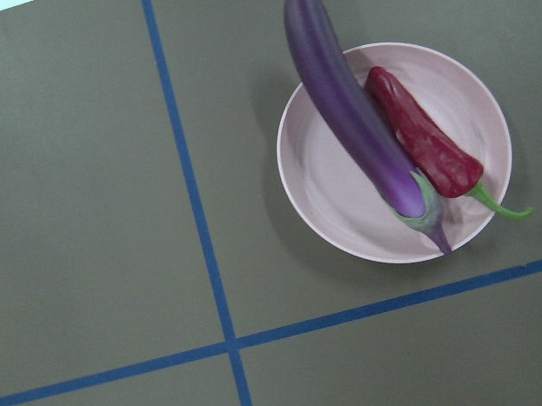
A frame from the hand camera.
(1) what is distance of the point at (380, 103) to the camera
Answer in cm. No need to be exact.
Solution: 36 cm or so.
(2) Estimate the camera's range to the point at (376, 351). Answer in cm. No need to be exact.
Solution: That's 36 cm.
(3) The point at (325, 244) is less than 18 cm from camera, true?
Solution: nope
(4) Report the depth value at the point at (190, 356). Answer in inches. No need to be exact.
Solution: That's 14 in.
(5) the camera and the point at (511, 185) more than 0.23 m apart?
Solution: yep
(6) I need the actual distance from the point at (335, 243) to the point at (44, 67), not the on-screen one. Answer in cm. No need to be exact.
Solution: Best guess: 35 cm.
